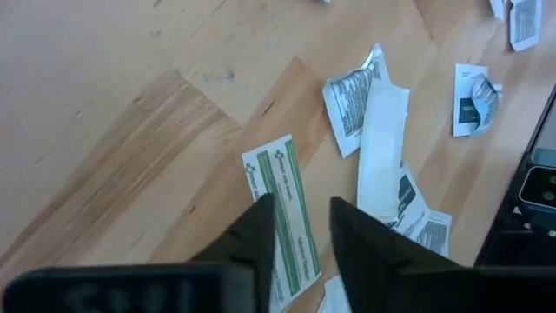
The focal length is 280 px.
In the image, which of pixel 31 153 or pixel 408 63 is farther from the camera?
pixel 408 63

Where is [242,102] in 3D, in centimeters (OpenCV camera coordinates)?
(-1.8, -2.7, 13.3)

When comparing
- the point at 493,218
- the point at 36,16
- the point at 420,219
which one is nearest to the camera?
the point at 36,16

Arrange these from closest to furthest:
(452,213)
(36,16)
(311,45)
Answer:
(36,16) < (311,45) < (452,213)

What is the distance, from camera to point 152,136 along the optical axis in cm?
11.5

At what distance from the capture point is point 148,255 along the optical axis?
0.394 feet

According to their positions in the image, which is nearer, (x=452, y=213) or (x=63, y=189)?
(x=63, y=189)

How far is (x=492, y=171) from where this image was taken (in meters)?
0.27

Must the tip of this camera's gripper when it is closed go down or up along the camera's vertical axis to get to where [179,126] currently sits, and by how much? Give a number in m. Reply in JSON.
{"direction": "up", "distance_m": 0.033}

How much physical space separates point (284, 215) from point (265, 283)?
74 millimetres

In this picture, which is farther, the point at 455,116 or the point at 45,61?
the point at 455,116

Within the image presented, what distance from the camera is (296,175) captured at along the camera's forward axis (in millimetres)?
154

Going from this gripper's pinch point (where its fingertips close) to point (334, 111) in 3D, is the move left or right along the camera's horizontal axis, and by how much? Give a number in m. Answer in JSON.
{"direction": "right", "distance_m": 0.021}

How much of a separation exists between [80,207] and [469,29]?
28.0 centimetres

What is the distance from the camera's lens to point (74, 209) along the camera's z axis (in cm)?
10.5

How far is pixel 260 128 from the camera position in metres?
0.14

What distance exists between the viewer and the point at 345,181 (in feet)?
0.57

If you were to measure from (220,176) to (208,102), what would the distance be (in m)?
0.04

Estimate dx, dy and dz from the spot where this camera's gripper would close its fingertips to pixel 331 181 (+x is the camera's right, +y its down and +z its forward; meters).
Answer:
(0.020, -0.006, 0.057)

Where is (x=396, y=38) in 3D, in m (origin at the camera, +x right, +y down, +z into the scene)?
(0.075, -0.077, 0.180)

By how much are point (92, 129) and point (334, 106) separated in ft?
0.38

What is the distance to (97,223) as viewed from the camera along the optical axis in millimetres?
109

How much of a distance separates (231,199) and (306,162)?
4.6cm

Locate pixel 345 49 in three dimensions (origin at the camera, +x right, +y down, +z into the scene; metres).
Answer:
(0.037, -0.062, 0.160)

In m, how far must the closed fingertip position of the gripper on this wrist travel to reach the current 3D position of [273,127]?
0.05

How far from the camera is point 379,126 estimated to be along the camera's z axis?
178 millimetres

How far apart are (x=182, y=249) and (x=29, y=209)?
0.190ft
